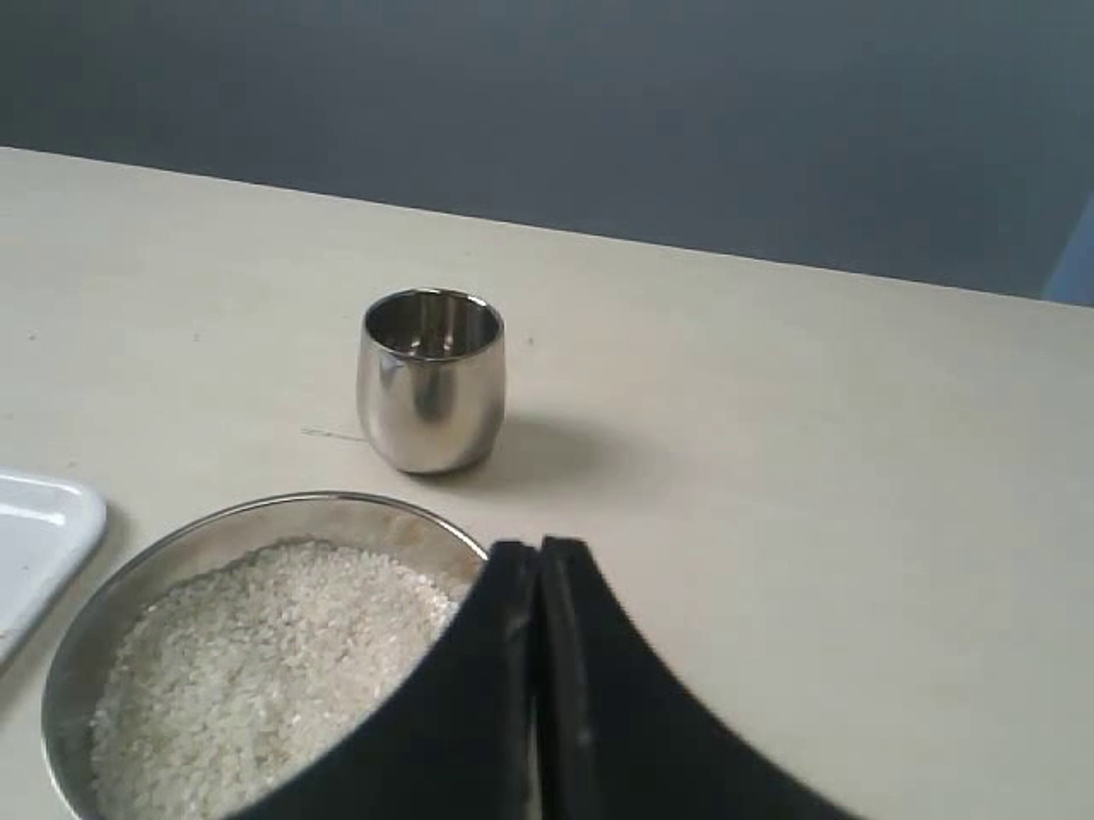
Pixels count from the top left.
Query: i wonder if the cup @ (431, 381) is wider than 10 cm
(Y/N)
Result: N
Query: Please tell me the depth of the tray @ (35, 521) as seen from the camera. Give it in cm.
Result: Looks like 37.1 cm.
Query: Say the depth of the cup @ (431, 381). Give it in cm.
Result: It's 37.8 cm away.
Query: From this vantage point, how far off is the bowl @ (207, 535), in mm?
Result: Roughly 296 mm.
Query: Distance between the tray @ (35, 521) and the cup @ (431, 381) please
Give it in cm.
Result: The distance is about 18.2 cm.
